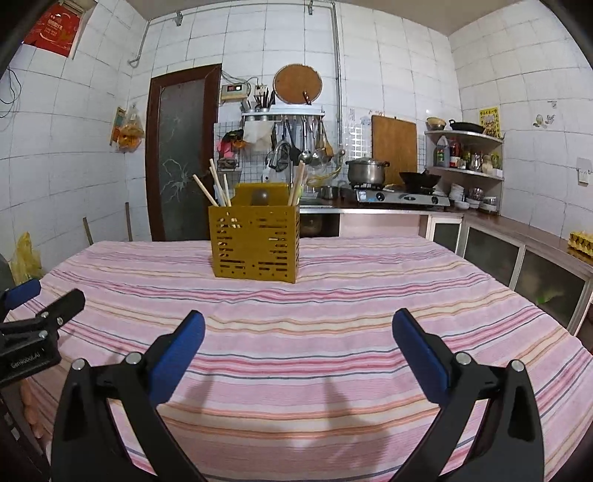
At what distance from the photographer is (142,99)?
4.363 ft

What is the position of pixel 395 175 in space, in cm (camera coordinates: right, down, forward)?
(80.5, -55.6, 169.6)

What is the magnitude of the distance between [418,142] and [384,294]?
1880 mm

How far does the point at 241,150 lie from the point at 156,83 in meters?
1.06

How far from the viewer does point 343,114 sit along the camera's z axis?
5.069 feet

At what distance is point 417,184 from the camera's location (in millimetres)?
1370

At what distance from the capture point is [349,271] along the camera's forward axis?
41.4 centimetres

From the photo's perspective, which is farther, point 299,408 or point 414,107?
point 414,107

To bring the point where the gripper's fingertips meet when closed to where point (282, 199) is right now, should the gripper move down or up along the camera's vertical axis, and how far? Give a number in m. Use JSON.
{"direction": "up", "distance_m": 0.121}

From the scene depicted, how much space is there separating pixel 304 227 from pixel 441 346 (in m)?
1.22

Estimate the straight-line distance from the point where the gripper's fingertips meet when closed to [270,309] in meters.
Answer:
0.19

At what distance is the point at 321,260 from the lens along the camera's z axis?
470 mm

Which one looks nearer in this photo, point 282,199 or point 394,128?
point 282,199

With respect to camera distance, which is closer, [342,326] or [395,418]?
[395,418]

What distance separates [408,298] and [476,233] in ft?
4.36

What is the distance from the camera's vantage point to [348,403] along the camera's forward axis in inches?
6.25

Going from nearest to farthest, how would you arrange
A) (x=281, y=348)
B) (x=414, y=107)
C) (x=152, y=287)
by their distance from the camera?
(x=281, y=348) → (x=152, y=287) → (x=414, y=107)

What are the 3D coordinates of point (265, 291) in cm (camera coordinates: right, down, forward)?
(-4.8, 7.2, 34.0)

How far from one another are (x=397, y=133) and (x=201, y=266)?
1823 mm

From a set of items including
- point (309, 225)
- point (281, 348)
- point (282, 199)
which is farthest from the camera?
point (309, 225)

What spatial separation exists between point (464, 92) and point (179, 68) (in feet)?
8.78

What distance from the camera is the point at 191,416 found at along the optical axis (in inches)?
5.34

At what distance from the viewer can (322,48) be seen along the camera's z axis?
1.36 meters

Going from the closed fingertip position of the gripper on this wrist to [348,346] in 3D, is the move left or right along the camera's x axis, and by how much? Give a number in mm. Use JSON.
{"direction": "right", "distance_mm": 56}

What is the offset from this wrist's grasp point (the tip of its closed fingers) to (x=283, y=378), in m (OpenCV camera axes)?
(-0.014, 0.091, 0.061)

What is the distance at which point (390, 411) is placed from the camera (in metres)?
0.14

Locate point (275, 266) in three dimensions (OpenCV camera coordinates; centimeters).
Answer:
(-3.7, 3.8, 38.9)
